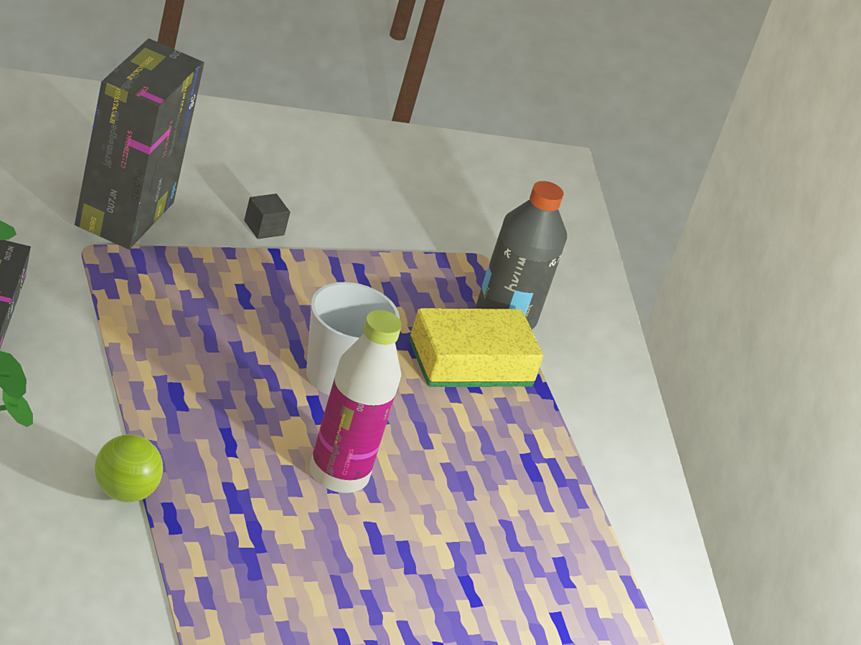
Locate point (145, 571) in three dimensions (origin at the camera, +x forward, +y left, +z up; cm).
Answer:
(191.1, 23.3, -20.4)

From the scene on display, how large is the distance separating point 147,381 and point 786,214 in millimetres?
703

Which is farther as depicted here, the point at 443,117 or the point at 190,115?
the point at 443,117

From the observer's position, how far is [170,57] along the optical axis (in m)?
2.20

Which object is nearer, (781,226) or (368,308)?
(368,308)

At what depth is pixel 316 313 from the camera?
2.09m

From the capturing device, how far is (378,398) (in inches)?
77.74

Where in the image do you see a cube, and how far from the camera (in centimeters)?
[267, 216], 228.2 centimeters

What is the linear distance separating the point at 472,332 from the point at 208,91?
1.63m

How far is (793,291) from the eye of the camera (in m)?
2.35

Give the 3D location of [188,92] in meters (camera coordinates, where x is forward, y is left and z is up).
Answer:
(2.196, 0.227, 0.217)

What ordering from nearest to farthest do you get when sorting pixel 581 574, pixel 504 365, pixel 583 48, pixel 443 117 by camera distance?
pixel 581 574 < pixel 504 365 < pixel 443 117 < pixel 583 48

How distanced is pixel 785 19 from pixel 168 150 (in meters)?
0.68

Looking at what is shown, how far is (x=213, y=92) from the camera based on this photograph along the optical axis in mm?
3731

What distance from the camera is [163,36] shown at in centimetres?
355.5

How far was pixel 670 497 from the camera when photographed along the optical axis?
2.15 metres

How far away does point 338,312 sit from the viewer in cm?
215.2

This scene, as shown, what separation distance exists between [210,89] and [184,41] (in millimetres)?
134
